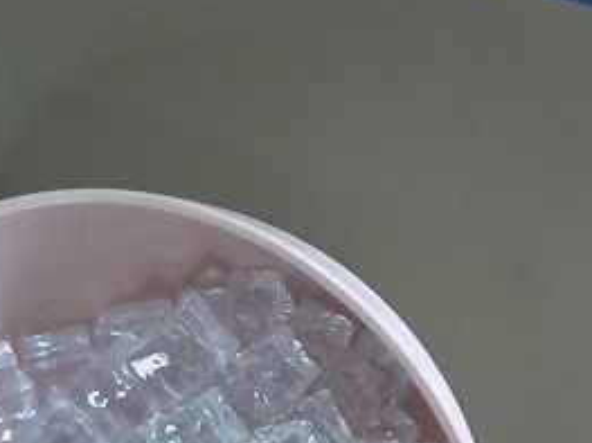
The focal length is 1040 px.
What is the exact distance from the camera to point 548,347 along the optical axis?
326 millimetres

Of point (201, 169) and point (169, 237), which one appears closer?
point (169, 237)

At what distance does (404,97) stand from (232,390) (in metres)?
0.105

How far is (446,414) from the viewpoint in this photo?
242 mm

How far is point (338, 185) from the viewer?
338mm

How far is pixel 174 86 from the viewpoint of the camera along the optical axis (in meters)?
0.350

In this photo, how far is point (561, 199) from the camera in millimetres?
319

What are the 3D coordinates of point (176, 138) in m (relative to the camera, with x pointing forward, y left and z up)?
(0.352, 0.040, 0.028)

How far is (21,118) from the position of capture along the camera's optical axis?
0.367 meters

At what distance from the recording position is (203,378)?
1.050 ft

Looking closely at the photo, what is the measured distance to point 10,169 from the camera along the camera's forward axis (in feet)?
1.218

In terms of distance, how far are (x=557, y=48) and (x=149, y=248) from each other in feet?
0.455

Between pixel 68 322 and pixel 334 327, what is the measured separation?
89 mm

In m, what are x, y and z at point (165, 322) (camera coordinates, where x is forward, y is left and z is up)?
(0.327, 0.040, -0.031)

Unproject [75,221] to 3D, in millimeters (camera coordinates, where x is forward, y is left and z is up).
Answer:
(283, 59, 0)

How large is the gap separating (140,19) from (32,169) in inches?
2.61

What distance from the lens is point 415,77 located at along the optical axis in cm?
32.6

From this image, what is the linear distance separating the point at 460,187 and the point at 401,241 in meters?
0.026

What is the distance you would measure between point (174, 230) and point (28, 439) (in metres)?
0.093

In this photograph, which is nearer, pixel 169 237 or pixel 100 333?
pixel 169 237
